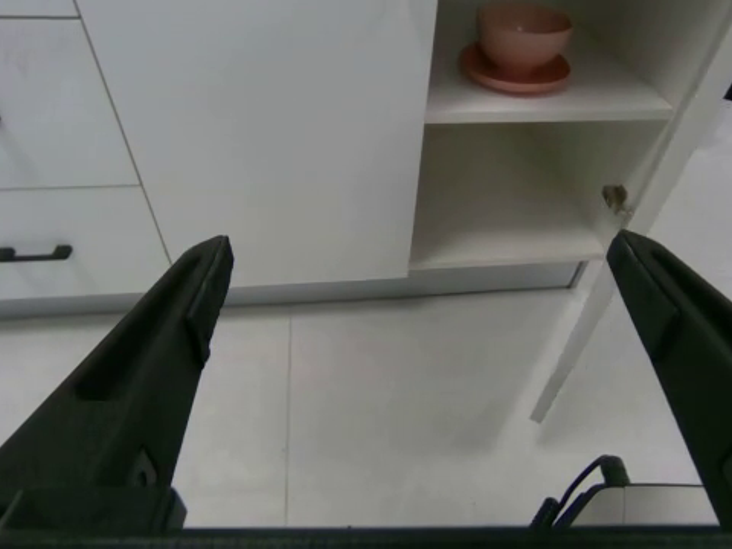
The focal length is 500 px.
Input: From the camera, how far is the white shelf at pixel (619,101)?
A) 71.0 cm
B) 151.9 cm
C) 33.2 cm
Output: A)
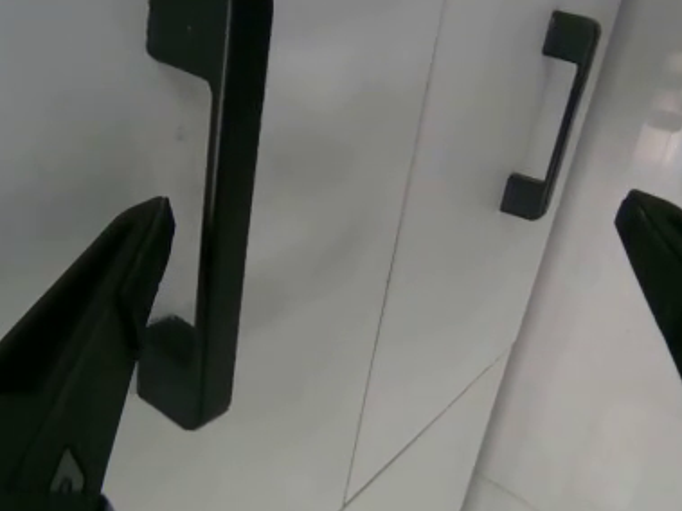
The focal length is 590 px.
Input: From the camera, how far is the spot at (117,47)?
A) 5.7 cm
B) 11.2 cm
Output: B)
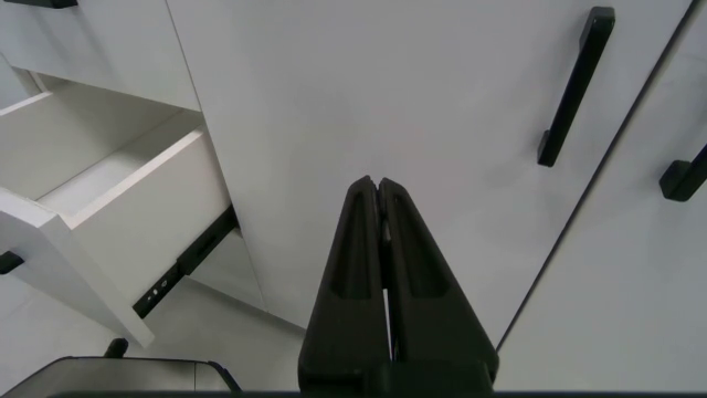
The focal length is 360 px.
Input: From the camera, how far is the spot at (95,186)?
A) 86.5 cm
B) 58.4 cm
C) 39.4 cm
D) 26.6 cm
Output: B)
